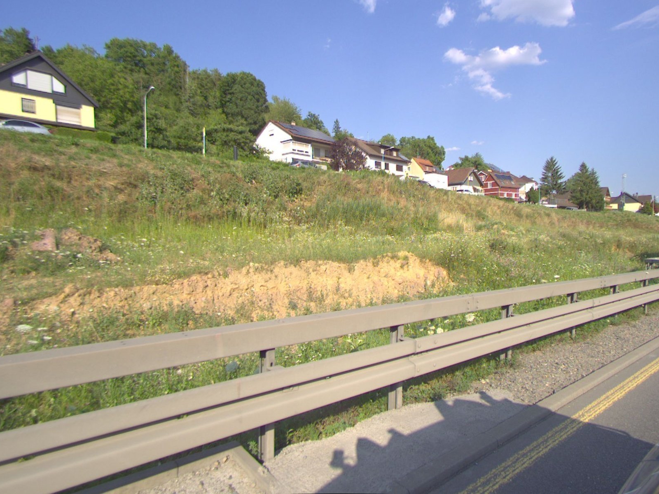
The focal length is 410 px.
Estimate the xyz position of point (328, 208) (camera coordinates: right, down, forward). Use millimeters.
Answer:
(-4, -2333, 25581)

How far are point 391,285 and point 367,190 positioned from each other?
22233 mm

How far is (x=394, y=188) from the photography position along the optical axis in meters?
36.0

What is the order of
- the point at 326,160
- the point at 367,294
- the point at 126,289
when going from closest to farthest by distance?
the point at 126,289, the point at 367,294, the point at 326,160

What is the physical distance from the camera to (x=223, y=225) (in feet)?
67.1

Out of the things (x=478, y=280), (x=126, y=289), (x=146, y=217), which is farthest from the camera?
(x=146, y=217)

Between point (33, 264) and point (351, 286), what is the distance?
7.16m

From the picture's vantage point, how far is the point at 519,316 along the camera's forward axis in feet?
29.5

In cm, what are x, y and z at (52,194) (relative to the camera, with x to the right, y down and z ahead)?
(-1155, -209, 1738)

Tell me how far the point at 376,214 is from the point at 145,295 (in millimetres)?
21942

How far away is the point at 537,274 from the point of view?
40.2 feet

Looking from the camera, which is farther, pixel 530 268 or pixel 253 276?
pixel 530 268

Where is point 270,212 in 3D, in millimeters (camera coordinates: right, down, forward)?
(-3296, -1853, 23078)

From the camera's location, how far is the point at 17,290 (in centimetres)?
700

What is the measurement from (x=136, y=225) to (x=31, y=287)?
10.2 metres

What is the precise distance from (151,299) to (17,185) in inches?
544

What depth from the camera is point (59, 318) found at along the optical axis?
6403mm

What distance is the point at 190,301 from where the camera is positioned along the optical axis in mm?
7966

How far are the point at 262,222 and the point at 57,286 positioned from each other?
50.1 ft

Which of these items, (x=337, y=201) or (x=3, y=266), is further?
(x=337, y=201)

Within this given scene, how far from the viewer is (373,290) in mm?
10718

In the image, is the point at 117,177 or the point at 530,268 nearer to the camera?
the point at 530,268

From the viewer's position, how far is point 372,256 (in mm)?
11990
